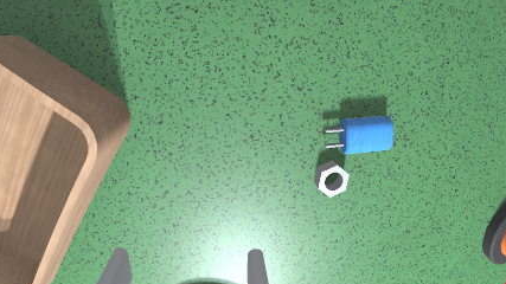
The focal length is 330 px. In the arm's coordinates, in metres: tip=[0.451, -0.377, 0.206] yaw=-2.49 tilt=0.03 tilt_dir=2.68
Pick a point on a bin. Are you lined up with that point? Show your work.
Bin: at (7, 169)
Where the gripper would land: (203, 153)
Offset right in the image ≈ -0.194 m
Offset up in the image ≈ -0.013 m
Image right, in the arm's axes = (cos(yaw), sin(yaw)) = (cos(-2.49), sin(-2.49)) = (-0.795, -0.606)
Image up, in the arm's axes = (-sin(yaw), cos(yaw)) = (0.606, -0.795)
Move = offset right · image right + offset up · image up = -0.194 · (-0.795, -0.606) + (-0.013) · (0.606, -0.795) = (0.146, 0.128) m
Goal = tip + move = (0.451, -0.377) + (0.146, 0.128) = (0.597, -0.249) m
Length of the move = √(0.146² + 0.128²) = 0.194 m
Lined up (within 0.02 m)? 0.194 ≥ 0.02, so no
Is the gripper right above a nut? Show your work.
Nut: at (337, 184)
Where the gripper would land: (203, 153)
Offset right in the image ≈ 0.116 m
Offset up in the image ≈ -0.027 m
Image right, in the arm's axes = (cos(yaw), sin(yaw)) = (cos(-2.49), sin(-2.49)) = (-0.795, -0.606)
Image up, in the arm's axes = (-sin(yaw), cos(yaw)) = (0.606, -0.795)
Move = offset right · image right + offset up · image up = 0.116 · (-0.795, -0.606) + (-0.027) · (0.606, -0.795) = (-0.109, -0.049) m
Goal = tip + move = (0.451, -0.377) + (-0.109, -0.049) = (0.342, -0.426) m
Length of the move = √((-0.109)² + (-0.049)²) = 0.120 m
Lined up (within 0.02 m)? 0.120 ≥ 0.02, so no
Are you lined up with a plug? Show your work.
Plug: at (364, 134)
Where the gripper would land: (203, 153)
Offset right in the image ≈ 0.130 m
Offset up in the image ≈ 0.022 m
Image right, in the arm's axes = (cos(yaw), sin(yaw)) = (cos(-2.49), sin(-2.49)) = (-0.795, -0.606)
Image up, in the arm's axes = (-sin(yaw), cos(yaw)) = (0.606, -0.795)
Move = offset right · image right + offset up · image up = 0.130 · (-0.795, -0.606) + 0.022 · (0.606, -0.795) = (-0.090, -0.096) m
Goal = tip + move = (0.451, -0.377) + (-0.090, -0.096) = (0.361, -0.473) m
Length of the move = √((-0.090)² + (-0.096)²) = 0.132 m
Lined up (within 0.02 m)? 0.132 ≥ 0.02, so no
